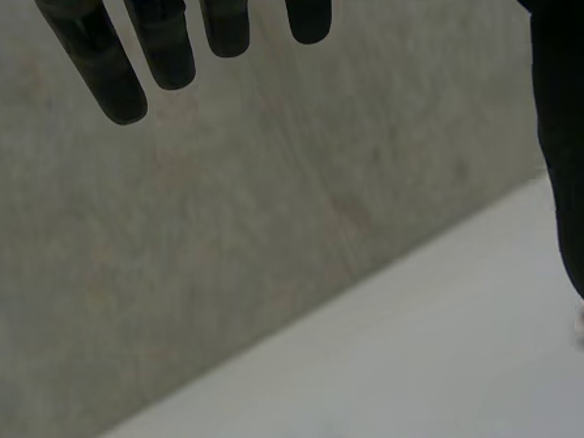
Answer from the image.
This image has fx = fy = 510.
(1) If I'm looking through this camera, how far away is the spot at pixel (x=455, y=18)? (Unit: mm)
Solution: That's 734 mm.
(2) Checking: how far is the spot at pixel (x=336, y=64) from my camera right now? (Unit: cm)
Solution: The camera is 69.2 cm from the spot at pixel (x=336, y=64).
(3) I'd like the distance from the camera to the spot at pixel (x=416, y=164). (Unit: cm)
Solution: Approximately 72.8 cm.
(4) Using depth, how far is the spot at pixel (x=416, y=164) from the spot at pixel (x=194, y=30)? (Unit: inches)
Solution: It's about 13.6 in.
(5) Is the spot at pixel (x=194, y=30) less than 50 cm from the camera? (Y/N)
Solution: N
